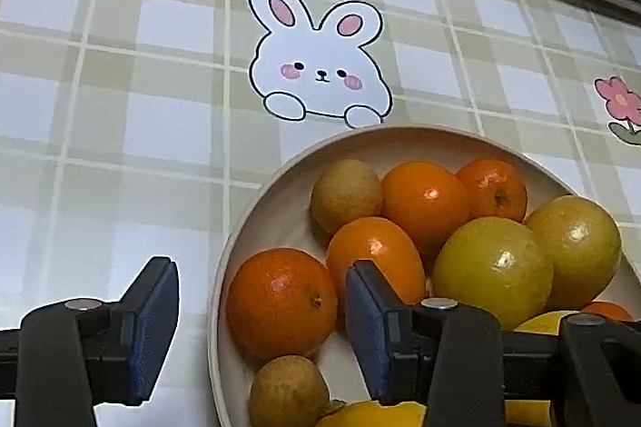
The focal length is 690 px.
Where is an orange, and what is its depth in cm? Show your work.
Position in the image: (279, 295)
Edge pixels: (275, 248), (287, 354)
Apparent size = √((287 − 275)² + (354 − 248)²) = 107 px
Actual size ≈ 3.5 cm
Depth = focal length × actual size / apparent size = 690 × 3.5 / 107 = 22.6 cm
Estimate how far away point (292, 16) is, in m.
0.349
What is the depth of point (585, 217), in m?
0.249
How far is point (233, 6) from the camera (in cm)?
34.1
